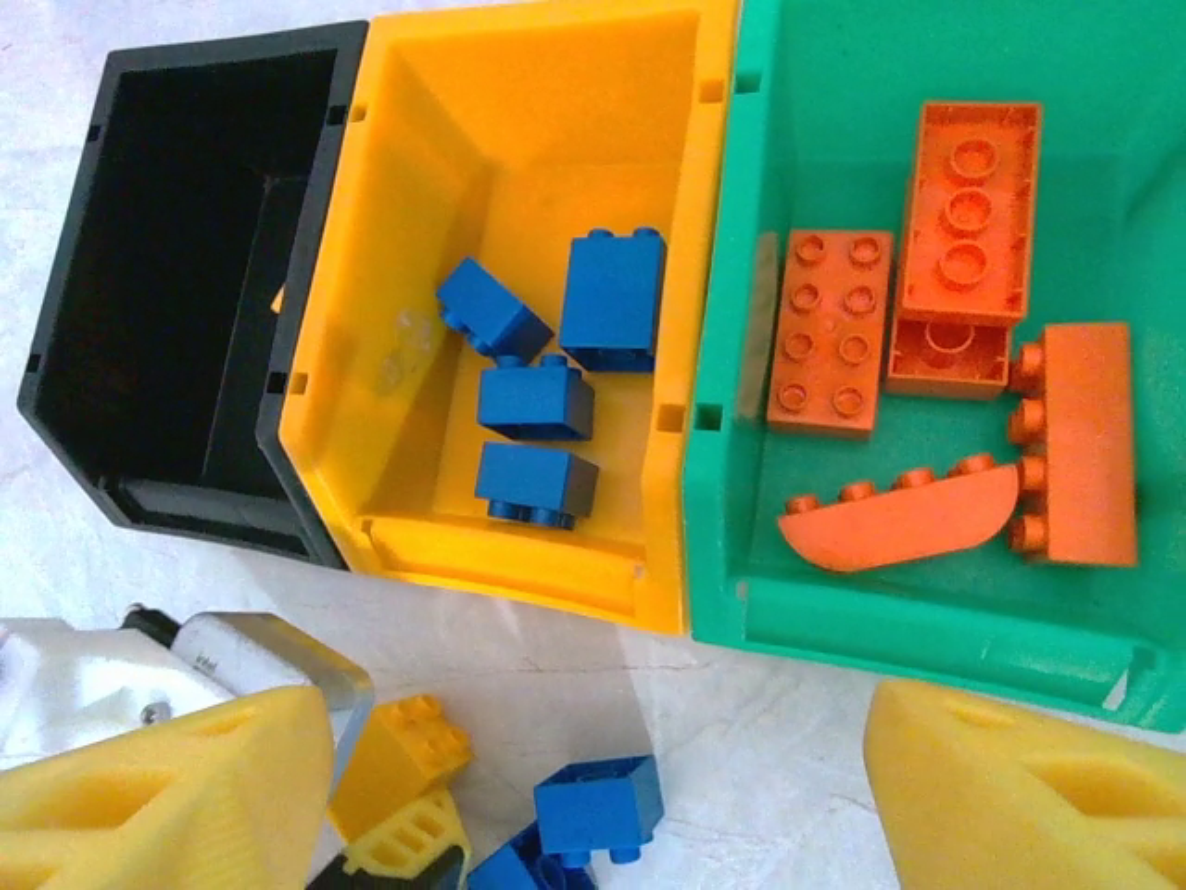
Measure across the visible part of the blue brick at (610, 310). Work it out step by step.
Real span: about 4.4 cm
Edges: (604, 369), (618, 238)
Span in pixels = sqrt((618 - 604)^2 + (369 - 238)^2) = 132 px
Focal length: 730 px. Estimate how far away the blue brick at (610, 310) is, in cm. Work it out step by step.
Depth = focal length * real span / span in pixels = 730 * 4.4 / 132 = 24.3 cm
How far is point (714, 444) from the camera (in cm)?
17.0
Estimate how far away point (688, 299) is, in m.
0.182
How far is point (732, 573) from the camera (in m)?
0.197
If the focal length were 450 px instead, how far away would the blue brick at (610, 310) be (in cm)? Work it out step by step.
Depth = focal length * real span / span in pixels = 450 * 4.4 / 132 = 15.0 cm
